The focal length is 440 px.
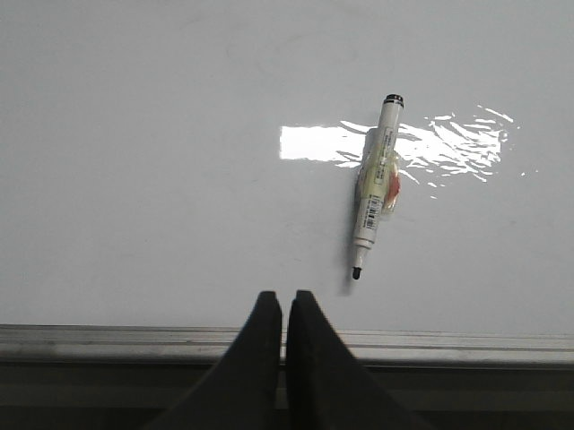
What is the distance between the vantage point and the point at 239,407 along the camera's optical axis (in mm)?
66

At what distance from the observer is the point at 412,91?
1.176 ft

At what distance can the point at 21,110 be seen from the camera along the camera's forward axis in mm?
319

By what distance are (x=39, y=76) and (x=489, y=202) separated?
0.35 m

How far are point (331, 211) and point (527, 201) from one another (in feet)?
0.50

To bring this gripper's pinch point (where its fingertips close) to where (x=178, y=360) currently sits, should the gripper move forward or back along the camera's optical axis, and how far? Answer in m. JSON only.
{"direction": "forward", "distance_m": 0.154}

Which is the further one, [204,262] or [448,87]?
[448,87]

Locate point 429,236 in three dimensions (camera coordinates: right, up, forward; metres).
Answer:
(0.102, -0.028, 0.320)

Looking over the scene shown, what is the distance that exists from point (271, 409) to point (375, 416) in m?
0.01

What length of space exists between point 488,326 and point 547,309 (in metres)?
0.05

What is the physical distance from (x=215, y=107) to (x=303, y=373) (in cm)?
28.2

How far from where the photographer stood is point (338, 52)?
36.4cm

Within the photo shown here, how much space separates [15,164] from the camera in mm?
305

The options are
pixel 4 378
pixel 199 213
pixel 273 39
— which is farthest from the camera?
pixel 273 39

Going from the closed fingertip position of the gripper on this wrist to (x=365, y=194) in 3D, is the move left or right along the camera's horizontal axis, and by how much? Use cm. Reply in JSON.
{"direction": "right", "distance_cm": 5.3}

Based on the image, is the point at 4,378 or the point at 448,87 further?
the point at 448,87

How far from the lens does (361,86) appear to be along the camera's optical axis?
355mm

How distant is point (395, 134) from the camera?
0.32 m

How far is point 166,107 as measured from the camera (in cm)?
33.2

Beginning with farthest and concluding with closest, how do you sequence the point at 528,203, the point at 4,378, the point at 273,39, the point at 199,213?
the point at 273,39, the point at 528,203, the point at 199,213, the point at 4,378

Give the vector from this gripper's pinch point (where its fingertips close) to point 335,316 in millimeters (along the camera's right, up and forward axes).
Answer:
(32, -47, 179)

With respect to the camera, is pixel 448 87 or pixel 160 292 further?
pixel 448 87

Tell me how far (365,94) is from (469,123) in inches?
3.37

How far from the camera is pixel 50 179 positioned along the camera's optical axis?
12.00 inches

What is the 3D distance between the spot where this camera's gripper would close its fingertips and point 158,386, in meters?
0.18

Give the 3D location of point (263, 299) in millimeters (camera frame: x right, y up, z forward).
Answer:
(-6, -24, 103)

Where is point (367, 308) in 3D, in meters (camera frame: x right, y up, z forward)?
(0.054, -0.075, 0.299)
